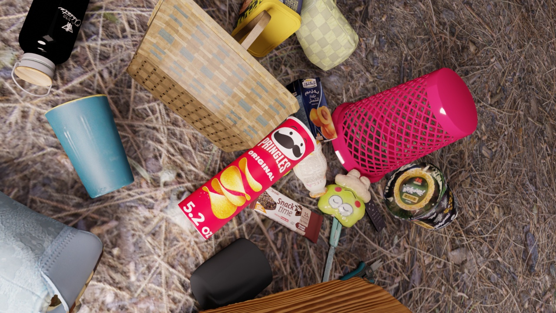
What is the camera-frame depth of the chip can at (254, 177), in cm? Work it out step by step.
Edge pixels: (191, 223), (306, 127)
Real size across the view: about 22.8 cm
Size in pixels = sqrt((306 - 191)^2 + (223 - 127)^2) = 150 px
Focal length: about 400 px
Depth = focal length * real size / size in pixels = 400 * 22.8 / 150 = 60.8 cm
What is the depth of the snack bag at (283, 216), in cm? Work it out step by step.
Edge pixels: (258, 197), (319, 231)
Real size across the view: about 12.6 cm
Size in pixels = sqrt((319 - 258)^2 + (231 - 197)^2) = 70 px
Depth = focal length * real size / size in pixels = 400 * 12.6 / 70 = 72.0 cm
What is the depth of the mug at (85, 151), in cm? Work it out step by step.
Edge pixels: (72, 100), (107, 193)
Real size across the view: about 13.2 cm
Size in pixels = sqrt((107 - 72)^2 + (193 - 100)^2) = 99 px
Depth = focal length * real size / size in pixels = 400 * 13.2 / 99 = 53.3 cm
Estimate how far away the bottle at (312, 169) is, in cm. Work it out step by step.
Edge pixels: (316, 141), (316, 198)
Real size across the view: about 10.5 cm
Size in pixels = 198 - 141 = 57 px
Depth = focal length * real size / size in pixels = 400 * 10.5 / 57 = 73.7 cm
